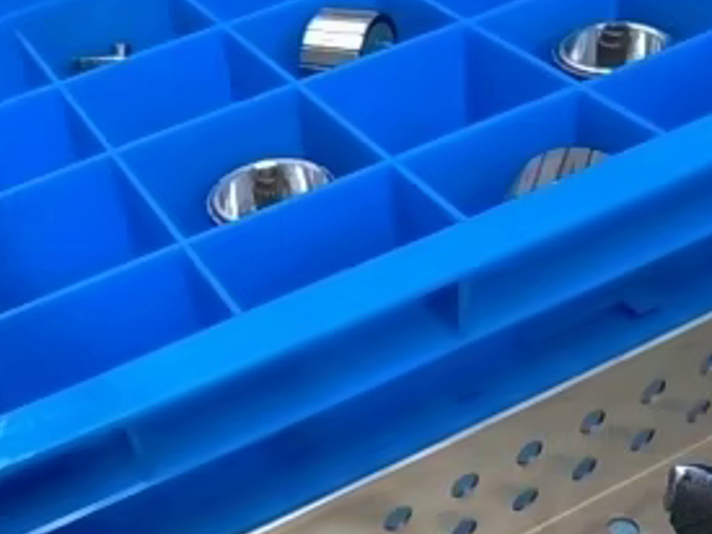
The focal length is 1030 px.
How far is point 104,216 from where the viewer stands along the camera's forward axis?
10.72 inches

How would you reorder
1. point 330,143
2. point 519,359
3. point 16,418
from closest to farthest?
1. point 16,418
2. point 519,359
3. point 330,143

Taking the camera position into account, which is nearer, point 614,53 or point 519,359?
point 519,359

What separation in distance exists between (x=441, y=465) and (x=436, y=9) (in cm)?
18.2

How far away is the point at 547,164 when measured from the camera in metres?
0.252

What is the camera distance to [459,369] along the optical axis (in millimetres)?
212

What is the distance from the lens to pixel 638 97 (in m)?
0.275

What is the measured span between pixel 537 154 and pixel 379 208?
44 millimetres

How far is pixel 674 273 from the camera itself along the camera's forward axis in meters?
0.237

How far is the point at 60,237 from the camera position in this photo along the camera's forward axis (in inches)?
10.53

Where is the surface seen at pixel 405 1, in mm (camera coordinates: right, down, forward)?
(14, -82, 338)

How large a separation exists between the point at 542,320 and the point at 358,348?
4.5cm

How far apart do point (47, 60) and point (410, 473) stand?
0.229 meters

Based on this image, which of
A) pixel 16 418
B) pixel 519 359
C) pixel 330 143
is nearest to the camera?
pixel 16 418

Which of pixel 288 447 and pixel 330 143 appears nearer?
pixel 288 447

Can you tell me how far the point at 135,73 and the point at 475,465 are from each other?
7.19 inches

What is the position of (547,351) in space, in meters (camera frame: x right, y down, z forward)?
(0.040, 0.019, 0.226)

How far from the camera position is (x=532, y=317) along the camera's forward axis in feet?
0.677

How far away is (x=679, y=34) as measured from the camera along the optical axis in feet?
1.017

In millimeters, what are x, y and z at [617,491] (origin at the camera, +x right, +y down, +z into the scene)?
(53, 46, 214)

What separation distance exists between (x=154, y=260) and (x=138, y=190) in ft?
0.103

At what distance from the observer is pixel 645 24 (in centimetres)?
32.1
